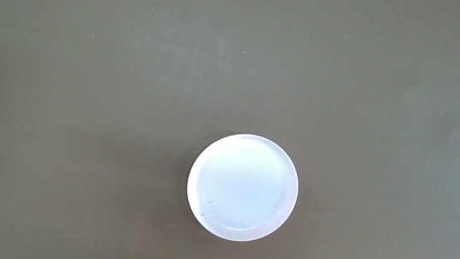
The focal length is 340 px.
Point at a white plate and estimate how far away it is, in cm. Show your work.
Position in the image: (243, 179)
Edges: (187, 187), (298, 187)
Size in the image = 298 - 187 = 111 px
Real size ≈ 18.7 cm
Distance = focal length × real size / size in the image = 340 × 18.7 / 111 = 57.3 cm
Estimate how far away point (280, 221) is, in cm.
58.0
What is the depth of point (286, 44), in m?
0.53
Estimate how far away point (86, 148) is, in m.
0.57
